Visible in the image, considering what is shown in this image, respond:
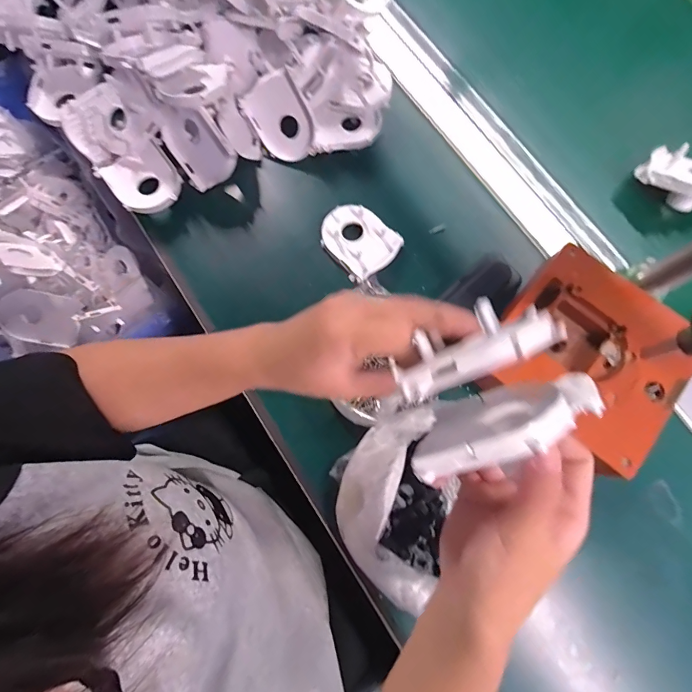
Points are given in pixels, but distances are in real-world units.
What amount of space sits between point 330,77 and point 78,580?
0.475m

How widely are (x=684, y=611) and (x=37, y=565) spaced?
489mm

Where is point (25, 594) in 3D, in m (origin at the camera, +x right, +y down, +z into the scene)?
(-0.133, 0.104, 0.169)

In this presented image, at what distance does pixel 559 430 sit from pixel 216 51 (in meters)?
0.486

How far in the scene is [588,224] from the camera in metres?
0.470

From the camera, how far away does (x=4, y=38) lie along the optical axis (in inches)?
16.86

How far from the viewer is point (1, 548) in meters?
0.174

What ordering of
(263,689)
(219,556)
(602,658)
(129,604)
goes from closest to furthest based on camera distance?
(129,604), (263,689), (219,556), (602,658)

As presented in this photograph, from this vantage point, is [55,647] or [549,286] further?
[549,286]

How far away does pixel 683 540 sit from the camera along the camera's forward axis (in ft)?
1.231

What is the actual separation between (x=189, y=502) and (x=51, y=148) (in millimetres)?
702

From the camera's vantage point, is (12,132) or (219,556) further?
(12,132)

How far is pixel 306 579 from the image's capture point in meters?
0.349

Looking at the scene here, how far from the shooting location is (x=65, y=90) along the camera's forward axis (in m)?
0.454

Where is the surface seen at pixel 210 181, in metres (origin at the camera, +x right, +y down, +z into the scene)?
(-0.147, -0.179, 0.441)

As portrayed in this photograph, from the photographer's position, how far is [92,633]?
178 millimetres

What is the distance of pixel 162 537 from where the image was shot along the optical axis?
0.806 ft

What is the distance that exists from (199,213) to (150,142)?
8.1 centimetres

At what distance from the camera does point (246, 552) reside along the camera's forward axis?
1.024 ft

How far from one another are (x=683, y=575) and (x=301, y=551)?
349 millimetres

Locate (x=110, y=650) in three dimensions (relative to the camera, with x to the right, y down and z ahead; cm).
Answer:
(-10.4, 13.4, 17.9)

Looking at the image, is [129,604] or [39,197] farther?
[39,197]

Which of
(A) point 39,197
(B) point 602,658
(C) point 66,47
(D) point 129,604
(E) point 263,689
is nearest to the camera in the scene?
(D) point 129,604
